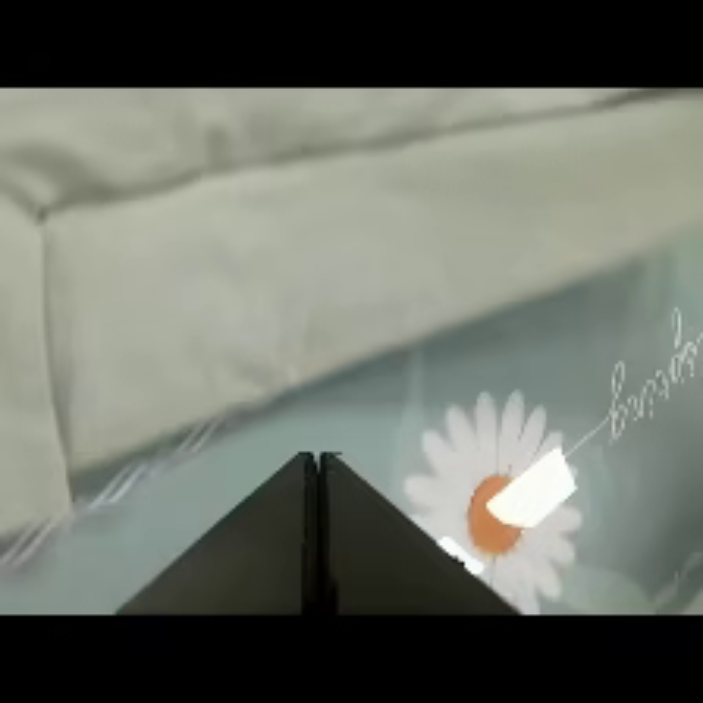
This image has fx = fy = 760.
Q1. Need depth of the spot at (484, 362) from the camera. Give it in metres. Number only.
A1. 0.379

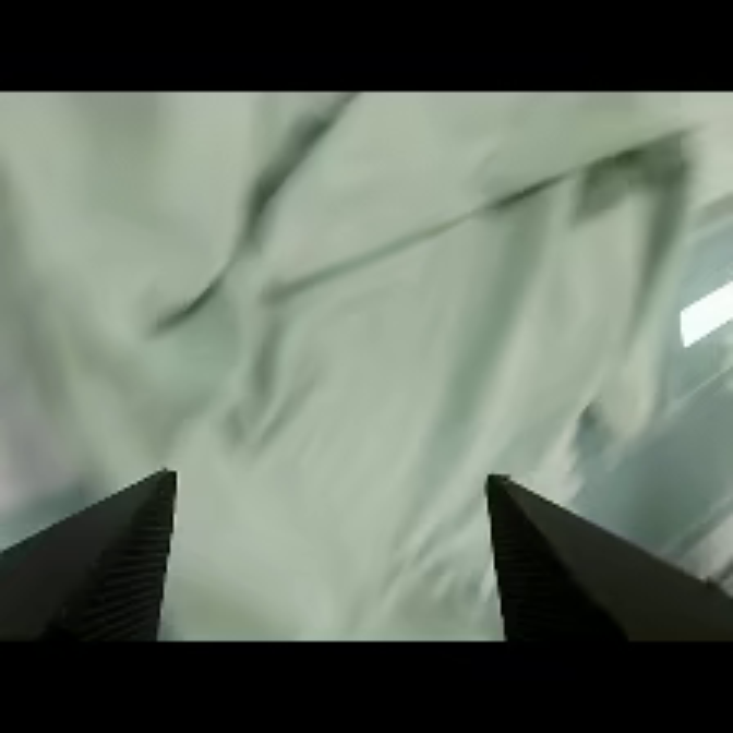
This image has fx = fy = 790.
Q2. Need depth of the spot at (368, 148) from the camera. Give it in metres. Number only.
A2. 0.381

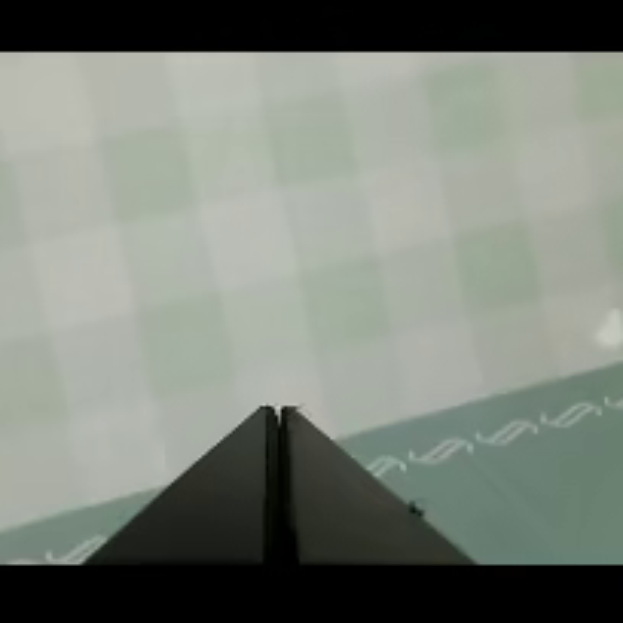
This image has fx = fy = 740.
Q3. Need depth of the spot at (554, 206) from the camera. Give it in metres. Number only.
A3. 0.373

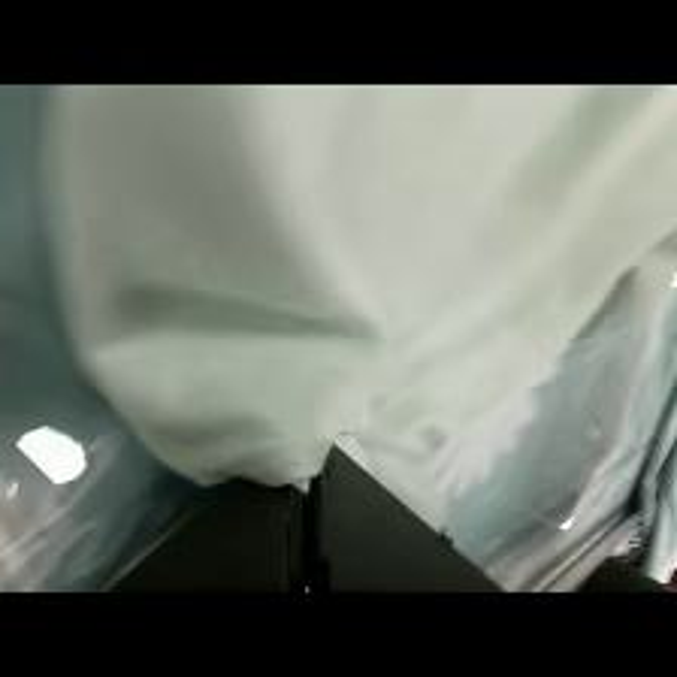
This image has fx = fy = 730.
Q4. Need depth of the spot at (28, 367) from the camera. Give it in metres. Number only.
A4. 0.143

